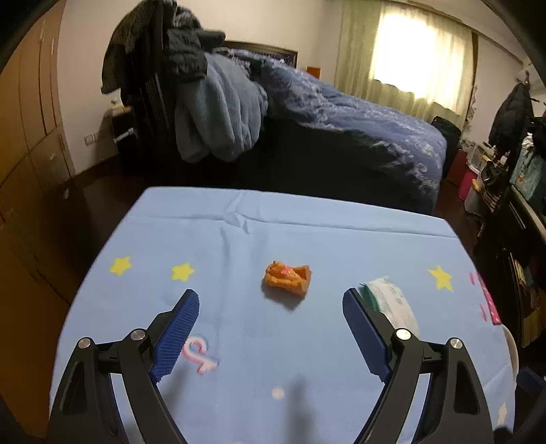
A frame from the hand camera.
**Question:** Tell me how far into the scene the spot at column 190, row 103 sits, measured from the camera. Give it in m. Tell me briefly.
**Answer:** Its depth is about 0.445 m.

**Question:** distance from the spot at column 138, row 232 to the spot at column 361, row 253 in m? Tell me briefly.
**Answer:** approx 0.277 m

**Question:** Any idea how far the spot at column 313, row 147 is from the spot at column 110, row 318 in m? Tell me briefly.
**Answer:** Around 0.677 m, point to point.

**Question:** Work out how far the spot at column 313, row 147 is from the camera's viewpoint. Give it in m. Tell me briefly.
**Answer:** Maybe 0.631 m.

